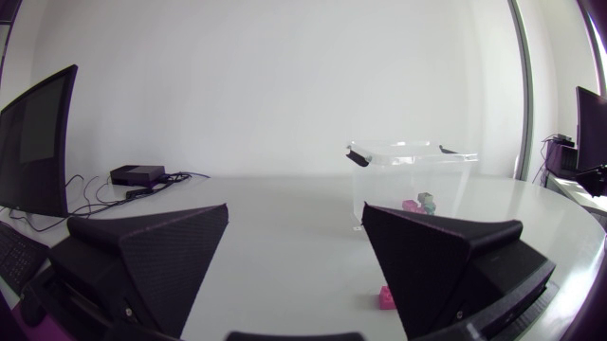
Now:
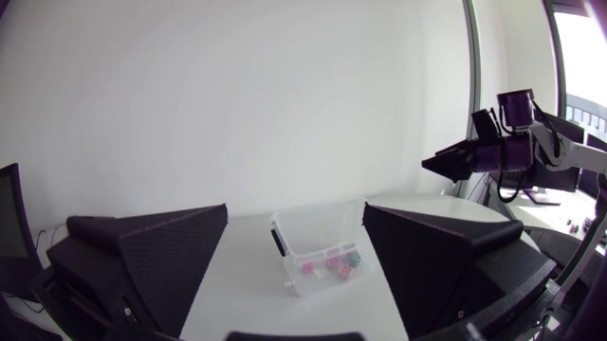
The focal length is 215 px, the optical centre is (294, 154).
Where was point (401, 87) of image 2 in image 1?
[460, 64]
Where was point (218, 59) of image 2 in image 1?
[292, 19]
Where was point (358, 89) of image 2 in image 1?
[422, 59]
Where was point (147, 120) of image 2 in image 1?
[218, 68]
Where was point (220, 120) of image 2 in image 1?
[292, 72]
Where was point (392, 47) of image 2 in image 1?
[448, 26]
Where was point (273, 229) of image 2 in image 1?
[347, 151]
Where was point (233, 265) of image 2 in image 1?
[290, 209]
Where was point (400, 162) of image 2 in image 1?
[464, 141]
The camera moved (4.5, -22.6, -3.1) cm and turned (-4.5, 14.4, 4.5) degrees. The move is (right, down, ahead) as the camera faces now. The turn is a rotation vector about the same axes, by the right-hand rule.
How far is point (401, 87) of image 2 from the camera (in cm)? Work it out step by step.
In image 1: (460, 64)
Lens distortion: too large to triangulate
Depth ≈ 88.4 cm
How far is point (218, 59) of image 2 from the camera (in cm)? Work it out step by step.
In image 1: (292, 19)
Lens distortion: too large to triangulate
Depth ≈ 66.1 cm
